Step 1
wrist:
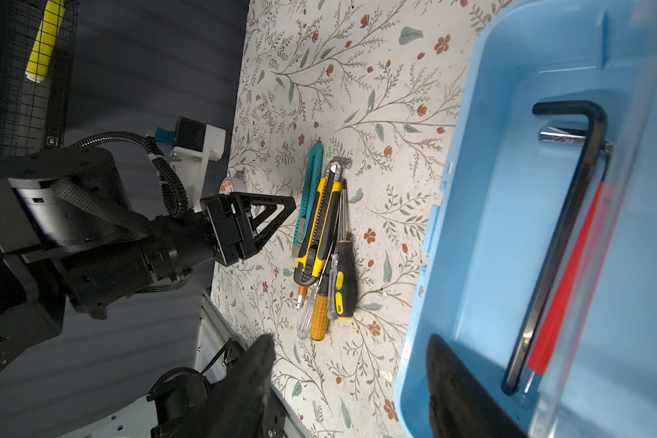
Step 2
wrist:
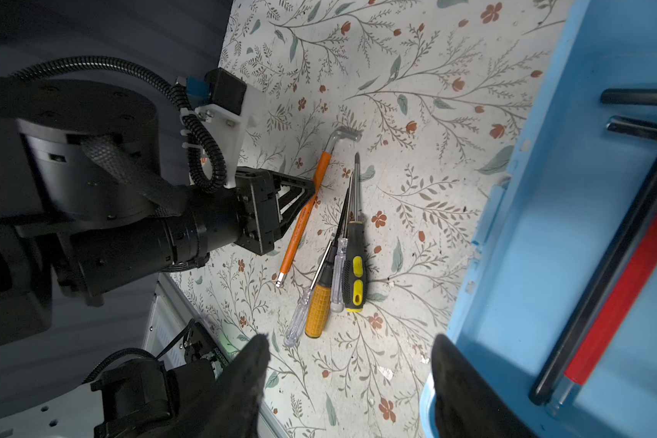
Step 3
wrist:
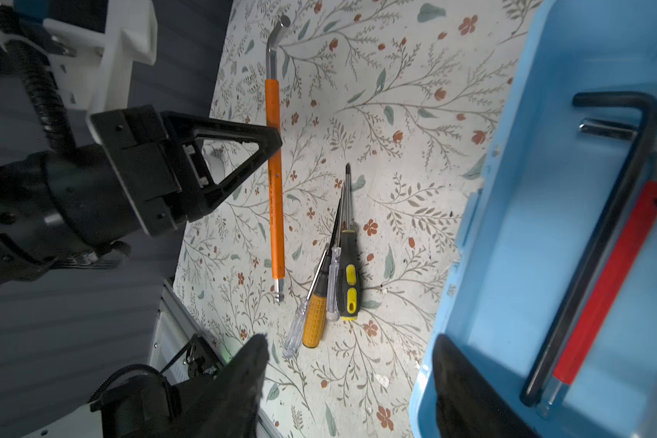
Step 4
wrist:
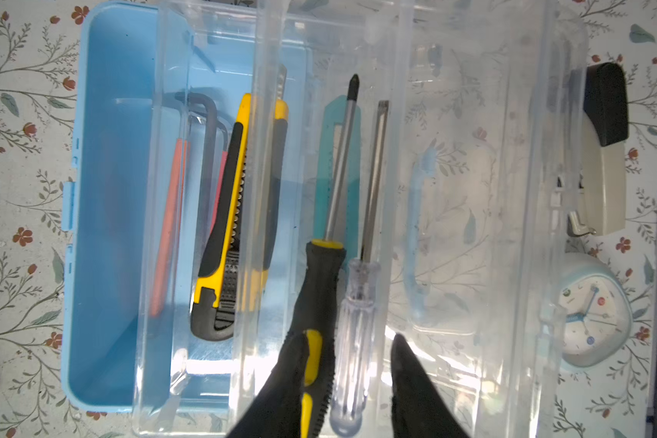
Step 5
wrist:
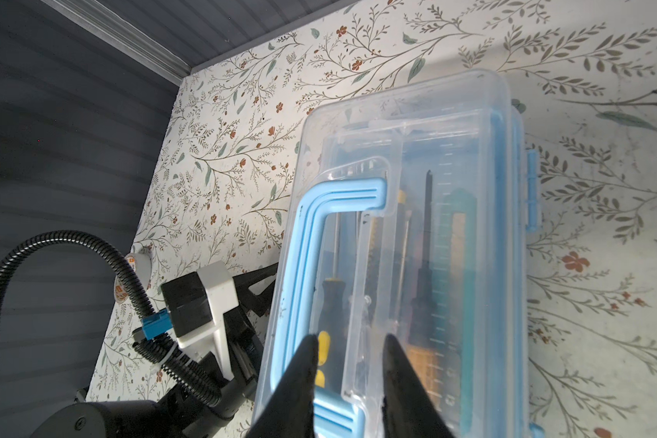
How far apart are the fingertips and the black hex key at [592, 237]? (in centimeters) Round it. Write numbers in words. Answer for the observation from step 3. seventeen centimetres
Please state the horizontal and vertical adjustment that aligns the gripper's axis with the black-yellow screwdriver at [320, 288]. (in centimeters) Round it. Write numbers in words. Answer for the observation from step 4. left one centimetre; up zero centimetres
